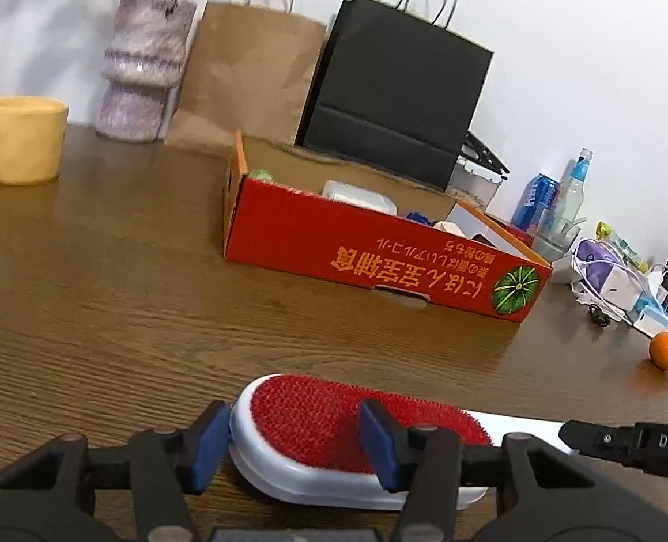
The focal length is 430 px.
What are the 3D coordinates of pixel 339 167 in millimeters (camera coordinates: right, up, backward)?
(8, 132, -539)

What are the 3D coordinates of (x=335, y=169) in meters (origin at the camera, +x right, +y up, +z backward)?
(0.003, 0.129, -0.538)

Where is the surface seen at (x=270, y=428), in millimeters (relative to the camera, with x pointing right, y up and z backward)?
(-22, -54, -140)

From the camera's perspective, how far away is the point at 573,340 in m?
0.46

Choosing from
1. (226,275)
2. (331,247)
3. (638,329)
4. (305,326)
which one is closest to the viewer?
(305,326)

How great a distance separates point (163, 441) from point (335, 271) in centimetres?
27.0

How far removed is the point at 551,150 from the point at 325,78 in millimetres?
526

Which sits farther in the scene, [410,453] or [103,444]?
[103,444]

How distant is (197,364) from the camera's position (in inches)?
8.43

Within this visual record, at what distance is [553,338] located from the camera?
1.449 ft

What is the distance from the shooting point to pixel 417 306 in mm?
377

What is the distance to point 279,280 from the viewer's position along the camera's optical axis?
1.085 feet

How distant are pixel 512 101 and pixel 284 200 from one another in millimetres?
667

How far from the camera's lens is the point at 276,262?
1.119 ft

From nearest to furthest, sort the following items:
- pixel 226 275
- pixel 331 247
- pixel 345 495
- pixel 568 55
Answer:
1. pixel 345 495
2. pixel 226 275
3. pixel 331 247
4. pixel 568 55

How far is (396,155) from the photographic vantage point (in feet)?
2.20

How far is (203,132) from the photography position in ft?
2.10

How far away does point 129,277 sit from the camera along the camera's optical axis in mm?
265

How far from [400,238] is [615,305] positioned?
21.55 inches

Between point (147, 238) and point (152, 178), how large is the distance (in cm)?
17.1

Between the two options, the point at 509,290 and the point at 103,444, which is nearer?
the point at 103,444

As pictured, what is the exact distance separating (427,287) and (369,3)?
1.523ft

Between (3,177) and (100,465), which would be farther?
(3,177)
